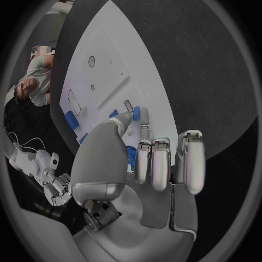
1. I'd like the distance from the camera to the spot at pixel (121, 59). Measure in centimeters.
12
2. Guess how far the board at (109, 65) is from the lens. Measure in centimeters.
12
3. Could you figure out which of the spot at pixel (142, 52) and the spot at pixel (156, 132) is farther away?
spot at pixel (156, 132)
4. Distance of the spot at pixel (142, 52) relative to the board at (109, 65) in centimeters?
7
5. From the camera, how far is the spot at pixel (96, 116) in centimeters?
20
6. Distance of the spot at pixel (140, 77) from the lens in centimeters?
13
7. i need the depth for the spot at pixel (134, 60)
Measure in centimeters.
11
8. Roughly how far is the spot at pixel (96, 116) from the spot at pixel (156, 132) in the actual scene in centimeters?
17
